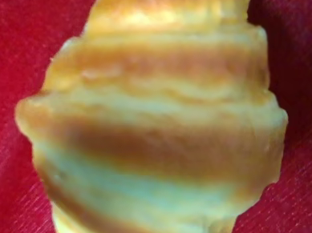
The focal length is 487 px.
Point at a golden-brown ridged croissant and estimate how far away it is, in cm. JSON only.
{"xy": [152, 153], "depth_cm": 13.0}
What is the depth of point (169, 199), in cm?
13.7
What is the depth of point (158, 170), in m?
0.132
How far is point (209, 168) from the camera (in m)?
0.134
